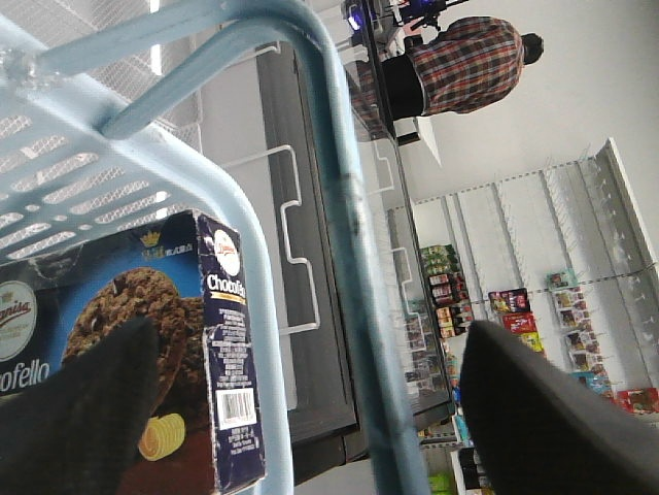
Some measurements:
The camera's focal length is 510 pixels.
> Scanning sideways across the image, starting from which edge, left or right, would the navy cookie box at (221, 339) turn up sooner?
Left
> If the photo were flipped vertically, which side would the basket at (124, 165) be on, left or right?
Left
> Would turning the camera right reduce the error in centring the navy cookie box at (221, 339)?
No
